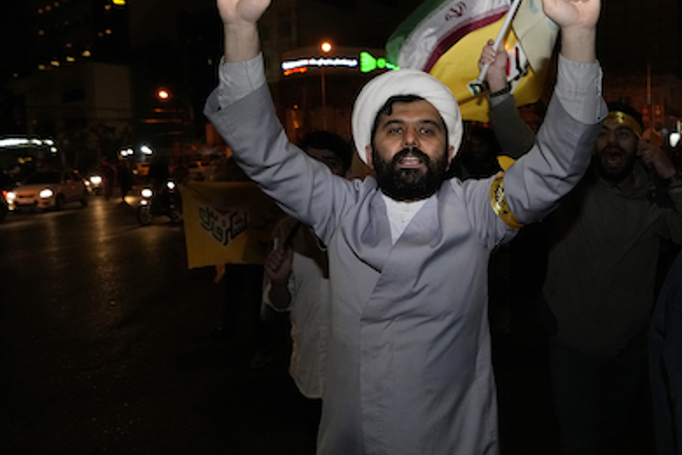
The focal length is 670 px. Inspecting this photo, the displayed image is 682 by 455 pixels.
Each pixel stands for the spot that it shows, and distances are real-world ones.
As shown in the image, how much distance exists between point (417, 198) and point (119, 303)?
7.90m

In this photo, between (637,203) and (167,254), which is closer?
(637,203)

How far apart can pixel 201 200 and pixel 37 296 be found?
4683 millimetres

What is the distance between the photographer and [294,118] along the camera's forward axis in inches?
1941

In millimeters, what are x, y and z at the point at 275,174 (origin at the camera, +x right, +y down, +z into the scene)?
(-217, -183, 2351)

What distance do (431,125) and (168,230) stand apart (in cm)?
1686

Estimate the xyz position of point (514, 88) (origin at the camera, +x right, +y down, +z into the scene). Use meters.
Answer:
(0.85, -0.68, 3.22)

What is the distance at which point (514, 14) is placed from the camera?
10.2ft

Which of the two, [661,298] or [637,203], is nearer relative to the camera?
[661,298]

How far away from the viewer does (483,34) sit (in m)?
3.88

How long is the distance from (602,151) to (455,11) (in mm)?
1517

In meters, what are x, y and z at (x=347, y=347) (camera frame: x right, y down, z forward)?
(0.03, 0.41, 2.35)

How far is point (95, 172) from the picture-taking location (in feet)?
136

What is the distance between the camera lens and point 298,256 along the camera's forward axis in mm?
3406

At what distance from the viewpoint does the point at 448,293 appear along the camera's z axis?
2234 millimetres

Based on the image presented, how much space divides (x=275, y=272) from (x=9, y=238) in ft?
53.8

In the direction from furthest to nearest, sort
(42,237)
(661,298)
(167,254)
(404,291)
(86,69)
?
(86,69), (42,237), (167,254), (404,291), (661,298)

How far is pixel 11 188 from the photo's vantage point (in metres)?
26.8

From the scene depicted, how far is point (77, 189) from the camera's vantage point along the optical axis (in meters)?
28.6

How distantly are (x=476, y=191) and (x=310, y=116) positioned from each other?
46.6 m

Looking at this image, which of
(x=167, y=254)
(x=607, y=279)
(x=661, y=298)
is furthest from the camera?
(x=167, y=254)

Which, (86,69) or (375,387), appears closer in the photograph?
(375,387)

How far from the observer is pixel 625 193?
9.72 ft
